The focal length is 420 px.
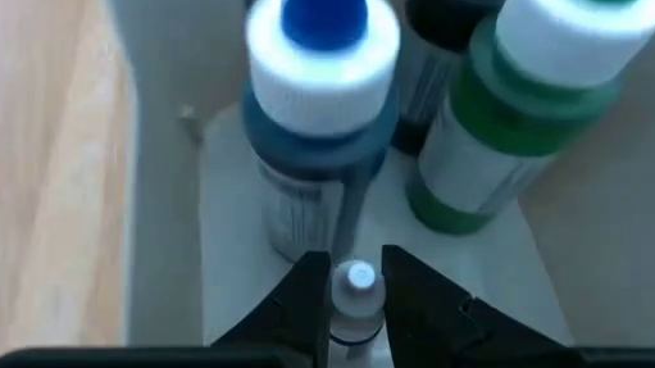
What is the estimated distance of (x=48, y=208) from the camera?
15.9 cm

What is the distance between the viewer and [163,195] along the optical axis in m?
0.125

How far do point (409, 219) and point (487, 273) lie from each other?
34mm

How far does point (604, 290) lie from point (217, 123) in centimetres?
15.0

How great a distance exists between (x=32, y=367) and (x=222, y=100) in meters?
0.148

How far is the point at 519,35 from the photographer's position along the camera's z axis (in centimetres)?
8.3

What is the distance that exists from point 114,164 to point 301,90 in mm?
132

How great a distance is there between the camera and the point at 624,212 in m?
0.116

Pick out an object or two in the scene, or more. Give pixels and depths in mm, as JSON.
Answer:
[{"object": "blue-capped bottle", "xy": [322, 35], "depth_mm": 66}, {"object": "small white-capped food coloring bottle", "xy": [353, 287], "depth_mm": 93}]

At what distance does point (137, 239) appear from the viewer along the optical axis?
10.3 cm

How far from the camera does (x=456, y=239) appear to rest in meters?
0.157

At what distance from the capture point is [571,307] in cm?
13.9

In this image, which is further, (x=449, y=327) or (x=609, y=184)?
(x=609, y=184)

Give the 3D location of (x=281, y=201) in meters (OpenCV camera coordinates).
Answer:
(-0.012, 0.004, 0.104)

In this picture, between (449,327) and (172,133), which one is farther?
(172,133)

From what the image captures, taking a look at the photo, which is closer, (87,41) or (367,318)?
(367,318)

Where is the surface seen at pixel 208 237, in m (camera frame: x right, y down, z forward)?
(-0.045, 0.020, 0.153)

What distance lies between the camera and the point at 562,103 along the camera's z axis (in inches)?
3.48
